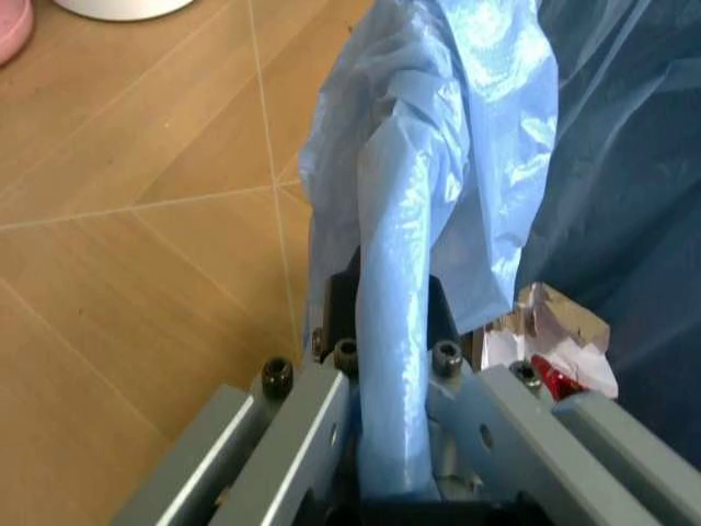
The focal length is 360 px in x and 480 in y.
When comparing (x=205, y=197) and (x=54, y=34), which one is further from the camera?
(x=54, y=34)

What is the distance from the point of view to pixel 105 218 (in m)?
0.472

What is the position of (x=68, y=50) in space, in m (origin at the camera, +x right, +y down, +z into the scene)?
(-0.463, -0.269, 0.585)

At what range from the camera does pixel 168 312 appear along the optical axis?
0.432m

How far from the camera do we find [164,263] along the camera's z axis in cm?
45.8

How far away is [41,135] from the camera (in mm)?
512

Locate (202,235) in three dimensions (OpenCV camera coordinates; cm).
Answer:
(-19.6, -3.1, 48.1)

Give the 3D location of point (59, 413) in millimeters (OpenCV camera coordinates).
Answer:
(-307, 119, 376)

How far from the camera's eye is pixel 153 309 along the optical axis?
1.417 ft

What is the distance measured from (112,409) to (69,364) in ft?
0.220

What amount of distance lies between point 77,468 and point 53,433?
41 millimetres

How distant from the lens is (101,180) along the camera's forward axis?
495 mm

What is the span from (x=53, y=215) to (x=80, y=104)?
0.160m

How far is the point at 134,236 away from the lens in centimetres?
46.7

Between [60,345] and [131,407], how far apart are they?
0.344ft

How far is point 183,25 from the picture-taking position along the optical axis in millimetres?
646

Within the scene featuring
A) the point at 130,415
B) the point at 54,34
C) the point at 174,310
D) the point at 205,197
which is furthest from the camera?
the point at 54,34

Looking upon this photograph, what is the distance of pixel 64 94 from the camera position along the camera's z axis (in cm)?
54.7

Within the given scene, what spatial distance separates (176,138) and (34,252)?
21.3 centimetres

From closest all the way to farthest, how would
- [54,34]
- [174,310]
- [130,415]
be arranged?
[130,415] < [174,310] < [54,34]

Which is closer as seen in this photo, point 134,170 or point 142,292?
point 142,292

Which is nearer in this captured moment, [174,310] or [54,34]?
[174,310]

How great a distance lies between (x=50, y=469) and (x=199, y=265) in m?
0.217
